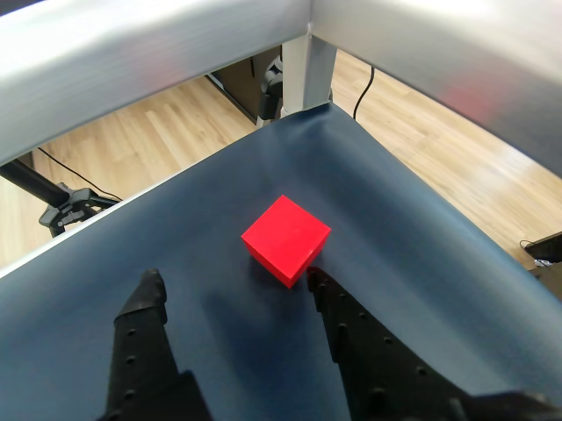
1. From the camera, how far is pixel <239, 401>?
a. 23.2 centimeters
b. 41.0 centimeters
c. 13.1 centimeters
c. 13.1 centimeters
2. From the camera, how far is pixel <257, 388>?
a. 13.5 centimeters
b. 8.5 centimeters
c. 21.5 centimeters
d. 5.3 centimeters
a. 13.5 centimeters
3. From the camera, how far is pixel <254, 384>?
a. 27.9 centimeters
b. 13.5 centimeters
b. 13.5 centimeters
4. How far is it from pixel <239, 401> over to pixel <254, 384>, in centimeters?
0.9 centimeters
